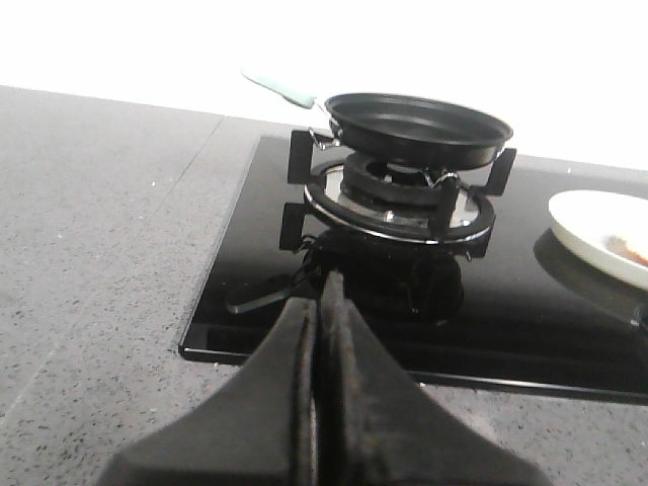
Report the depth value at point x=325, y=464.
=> About 8.7 cm
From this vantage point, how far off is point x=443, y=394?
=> About 25.7 cm
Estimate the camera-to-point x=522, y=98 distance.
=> About 71.8 cm
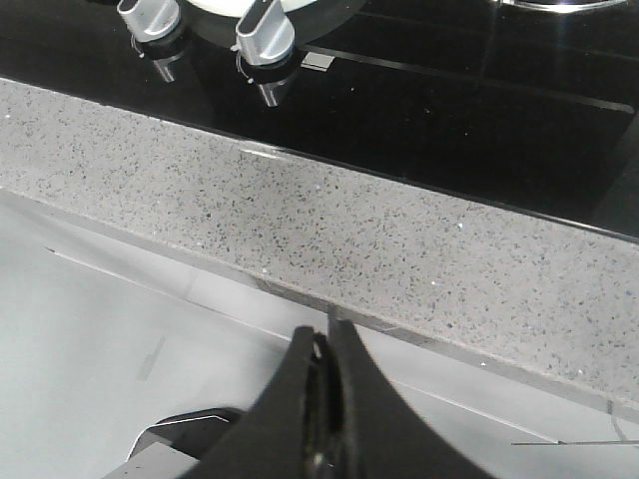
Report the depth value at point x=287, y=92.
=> About 34.3 cm
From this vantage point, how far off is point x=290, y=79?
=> About 34.7 cm
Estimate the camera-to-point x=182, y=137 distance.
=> About 34.5 cm
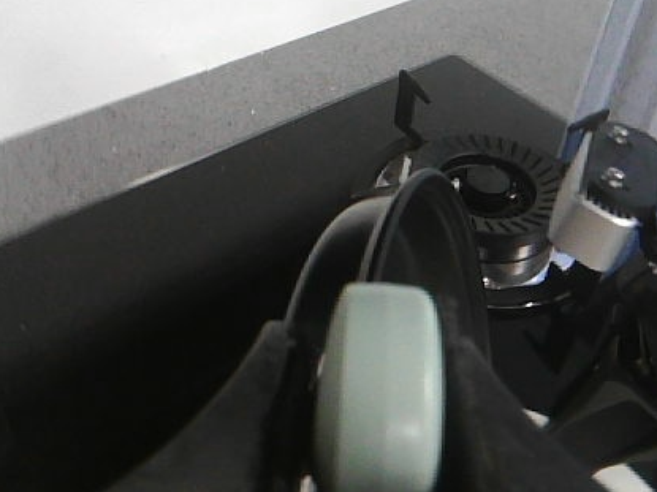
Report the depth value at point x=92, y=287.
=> About 49.8 cm
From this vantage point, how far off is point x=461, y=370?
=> About 10.4 cm
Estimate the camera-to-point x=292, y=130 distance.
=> About 63.5 cm
